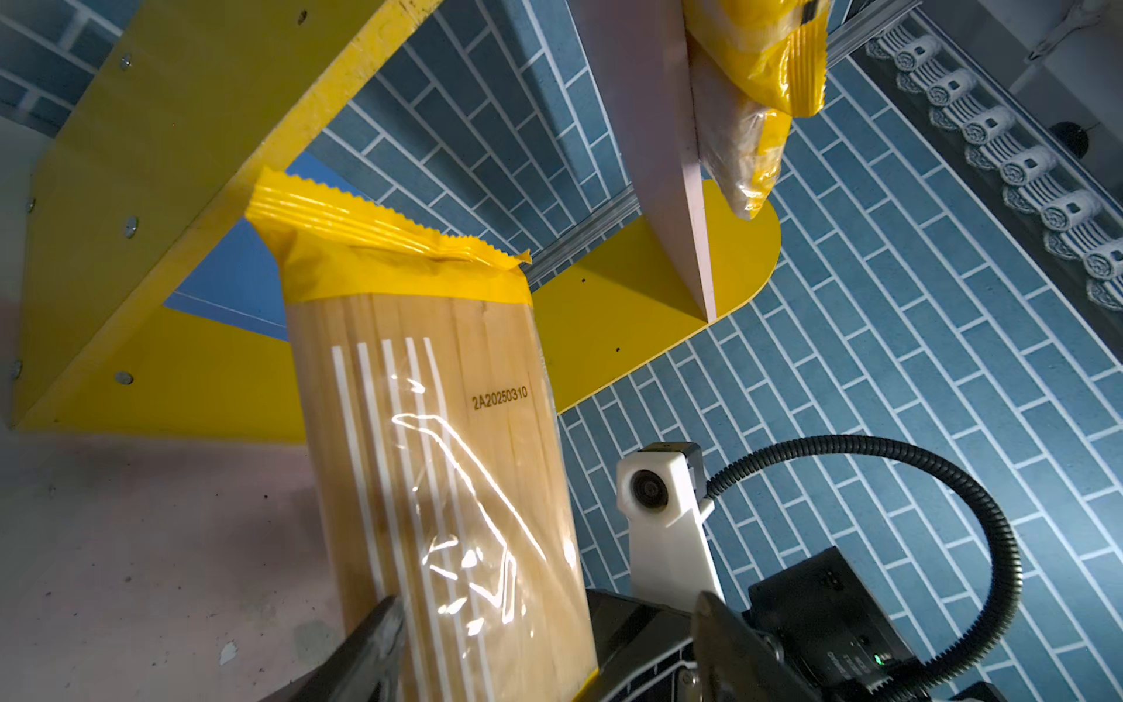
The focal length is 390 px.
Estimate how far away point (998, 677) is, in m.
0.55
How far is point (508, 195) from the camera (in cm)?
64.6
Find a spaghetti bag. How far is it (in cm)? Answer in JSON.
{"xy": [427, 401], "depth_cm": 10.6}
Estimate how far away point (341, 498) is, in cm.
9.4
